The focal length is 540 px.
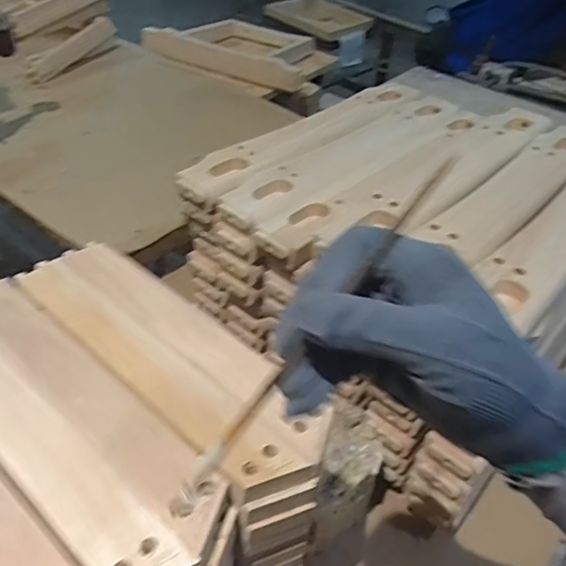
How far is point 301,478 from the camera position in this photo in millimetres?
358

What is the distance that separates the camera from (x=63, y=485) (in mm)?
329

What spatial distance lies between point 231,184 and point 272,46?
1.275 metres

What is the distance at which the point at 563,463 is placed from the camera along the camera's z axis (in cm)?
23.9

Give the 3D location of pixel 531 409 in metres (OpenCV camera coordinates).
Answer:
(0.101, 0.051, 0.221)

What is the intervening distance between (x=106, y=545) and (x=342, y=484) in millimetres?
306

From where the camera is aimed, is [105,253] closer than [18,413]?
No

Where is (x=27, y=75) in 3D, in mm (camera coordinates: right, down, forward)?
(-656, -534, 1403)

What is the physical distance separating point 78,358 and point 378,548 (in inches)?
17.41

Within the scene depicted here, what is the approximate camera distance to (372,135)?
0.812 m

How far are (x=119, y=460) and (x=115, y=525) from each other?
1.66 inches

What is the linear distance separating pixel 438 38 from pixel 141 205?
4.025ft

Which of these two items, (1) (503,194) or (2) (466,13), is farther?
(2) (466,13)

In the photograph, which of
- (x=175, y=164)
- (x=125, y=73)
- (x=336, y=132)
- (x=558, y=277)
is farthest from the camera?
(x=125, y=73)

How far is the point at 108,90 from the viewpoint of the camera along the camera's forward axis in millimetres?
1401

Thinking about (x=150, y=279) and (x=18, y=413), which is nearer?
(x=18, y=413)

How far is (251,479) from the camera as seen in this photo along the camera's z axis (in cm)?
34.1

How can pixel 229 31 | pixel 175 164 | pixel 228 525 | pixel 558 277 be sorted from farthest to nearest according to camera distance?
pixel 229 31 > pixel 175 164 > pixel 558 277 > pixel 228 525

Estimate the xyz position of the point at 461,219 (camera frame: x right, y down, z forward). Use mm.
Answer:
(229, -82, 698)

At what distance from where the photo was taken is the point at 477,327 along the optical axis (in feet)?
0.708

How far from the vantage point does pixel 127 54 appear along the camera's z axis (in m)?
1.574

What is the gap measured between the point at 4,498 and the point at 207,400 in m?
0.133

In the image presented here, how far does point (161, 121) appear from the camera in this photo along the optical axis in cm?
124.5
